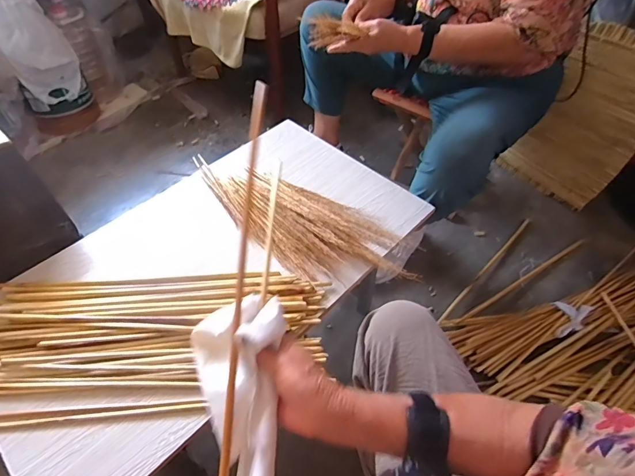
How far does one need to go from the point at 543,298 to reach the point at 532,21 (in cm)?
67.3

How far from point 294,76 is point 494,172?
2.276ft

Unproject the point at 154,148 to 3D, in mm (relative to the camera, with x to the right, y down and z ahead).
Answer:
(-532, -290, 1300)

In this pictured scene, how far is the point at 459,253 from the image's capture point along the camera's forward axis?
3.605 feet

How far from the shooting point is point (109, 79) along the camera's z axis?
1.467 meters

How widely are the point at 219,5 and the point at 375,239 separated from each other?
87.8cm

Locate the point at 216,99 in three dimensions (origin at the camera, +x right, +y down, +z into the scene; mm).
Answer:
(-379, -516, 1494)

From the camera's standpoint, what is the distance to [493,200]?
1.237m

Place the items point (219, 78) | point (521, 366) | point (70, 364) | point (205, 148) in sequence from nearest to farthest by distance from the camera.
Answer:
point (70, 364) → point (521, 366) → point (205, 148) → point (219, 78)

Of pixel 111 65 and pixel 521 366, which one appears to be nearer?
pixel 521 366

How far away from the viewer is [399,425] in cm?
35.4

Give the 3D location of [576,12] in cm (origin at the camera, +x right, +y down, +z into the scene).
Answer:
(47.2, -41.0, 72.7)

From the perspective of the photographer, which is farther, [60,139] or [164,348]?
[60,139]

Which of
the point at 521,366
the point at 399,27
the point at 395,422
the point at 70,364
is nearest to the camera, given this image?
the point at 395,422

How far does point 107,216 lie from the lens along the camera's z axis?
3.832 feet

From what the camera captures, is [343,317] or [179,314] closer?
[179,314]

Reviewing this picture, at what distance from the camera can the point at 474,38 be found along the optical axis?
748mm

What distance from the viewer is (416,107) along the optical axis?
0.997m

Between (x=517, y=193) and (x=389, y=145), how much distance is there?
432 millimetres

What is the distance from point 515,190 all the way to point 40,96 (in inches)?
58.83

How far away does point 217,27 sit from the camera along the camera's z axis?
120.6 centimetres

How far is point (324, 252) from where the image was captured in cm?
69.7

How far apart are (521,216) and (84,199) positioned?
1323 mm
